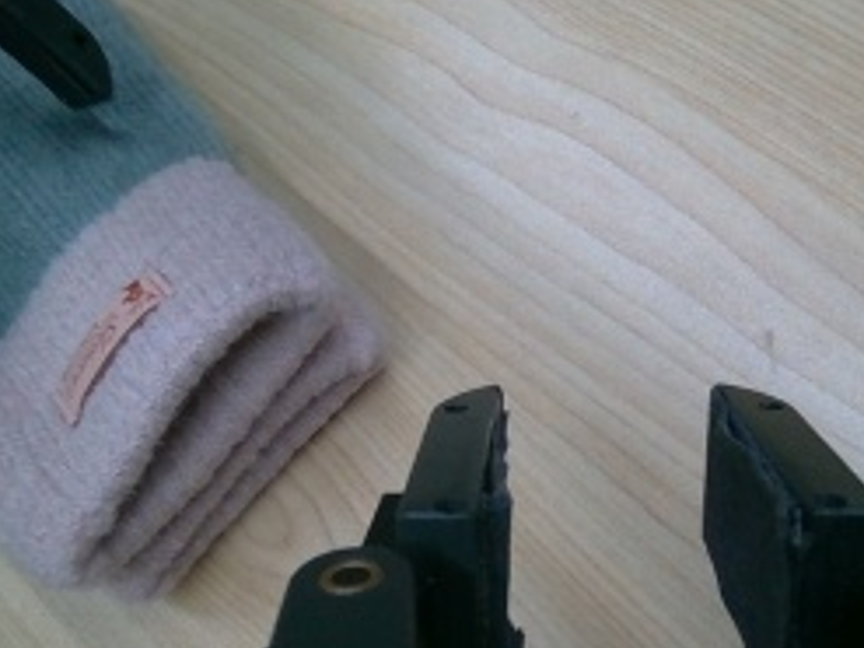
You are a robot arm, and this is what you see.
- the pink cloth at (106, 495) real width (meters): 0.080
